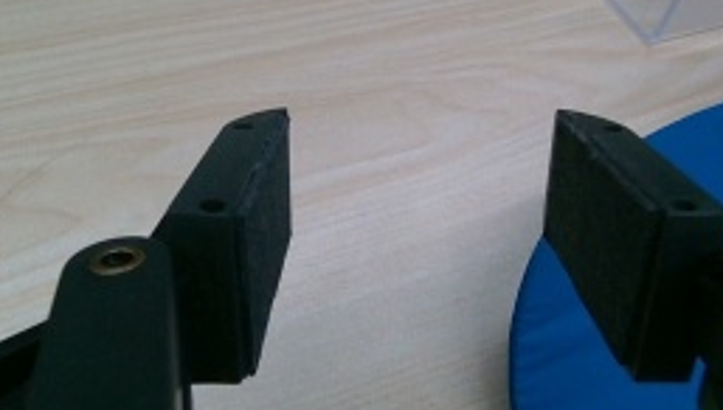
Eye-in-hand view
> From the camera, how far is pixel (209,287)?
82 mm.
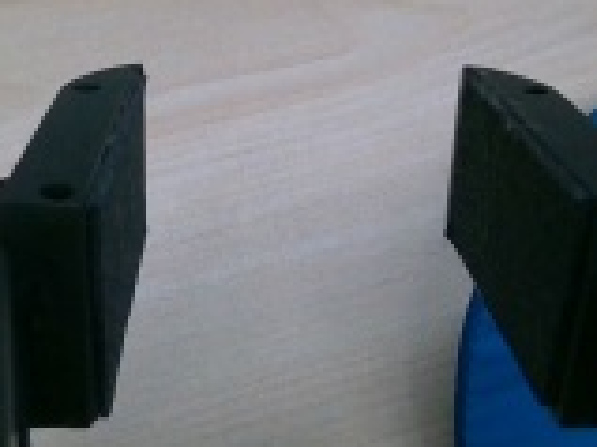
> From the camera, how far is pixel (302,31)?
192 mm.
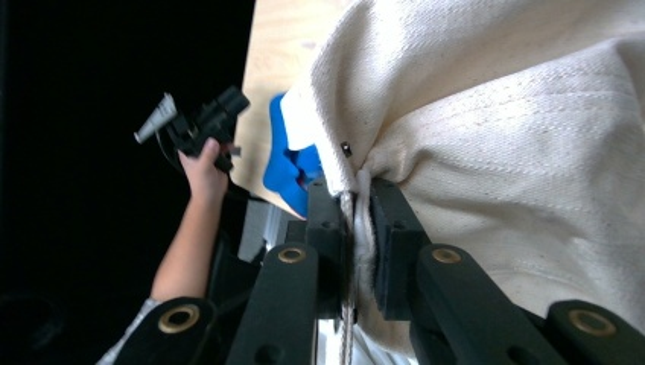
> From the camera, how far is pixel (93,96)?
1090 mm.
